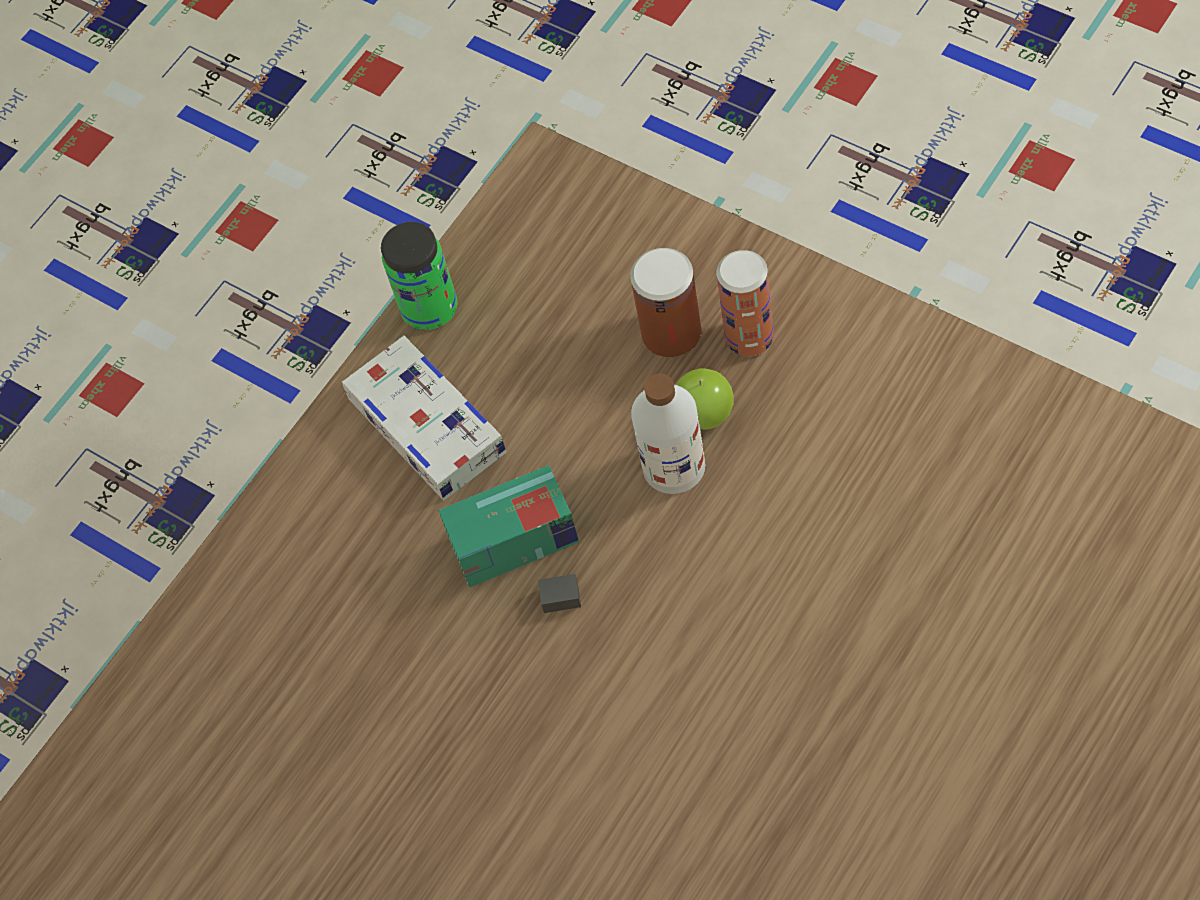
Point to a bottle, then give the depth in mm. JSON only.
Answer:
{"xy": [668, 436], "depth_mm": 2283}

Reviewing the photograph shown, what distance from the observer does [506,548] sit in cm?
232.0

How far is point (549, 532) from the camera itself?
2.327m

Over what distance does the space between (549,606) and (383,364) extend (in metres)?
0.342

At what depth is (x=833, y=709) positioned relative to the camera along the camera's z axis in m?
2.245

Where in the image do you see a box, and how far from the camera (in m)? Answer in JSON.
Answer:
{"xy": [509, 525], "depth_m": 2.314}

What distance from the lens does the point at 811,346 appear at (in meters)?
2.453

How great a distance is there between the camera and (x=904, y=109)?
336.7cm

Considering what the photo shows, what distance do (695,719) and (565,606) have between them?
0.600ft

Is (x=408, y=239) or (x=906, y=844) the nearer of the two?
(x=906, y=844)

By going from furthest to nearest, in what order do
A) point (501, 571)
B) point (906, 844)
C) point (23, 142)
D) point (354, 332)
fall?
1. point (23, 142)
2. point (354, 332)
3. point (501, 571)
4. point (906, 844)

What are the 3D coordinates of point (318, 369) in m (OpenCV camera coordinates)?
(-0.405, -0.116, 3.264)

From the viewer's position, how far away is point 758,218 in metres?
3.302

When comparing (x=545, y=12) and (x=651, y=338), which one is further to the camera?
(x=545, y=12)

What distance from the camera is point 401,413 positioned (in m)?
2.427

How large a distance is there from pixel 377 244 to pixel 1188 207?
1.175 metres

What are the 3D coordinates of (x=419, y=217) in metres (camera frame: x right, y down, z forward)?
(-0.269, -0.346, 3.375)

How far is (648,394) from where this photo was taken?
2.255m

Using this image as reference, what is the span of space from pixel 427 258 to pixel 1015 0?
54.95 inches
